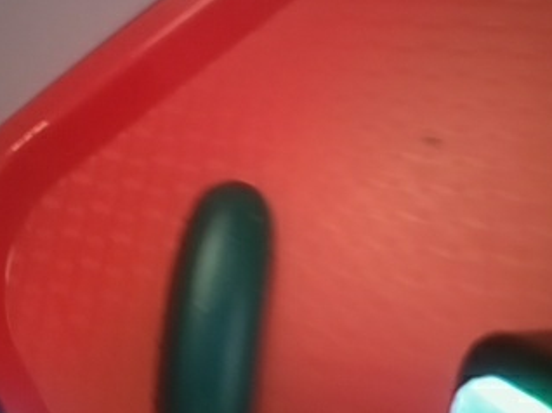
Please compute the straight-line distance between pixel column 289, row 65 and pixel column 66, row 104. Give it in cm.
7.5 cm

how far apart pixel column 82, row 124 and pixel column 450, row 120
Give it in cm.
11.9 cm

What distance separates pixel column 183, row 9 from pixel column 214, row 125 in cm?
4.0 cm

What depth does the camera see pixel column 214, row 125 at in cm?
19.0 cm

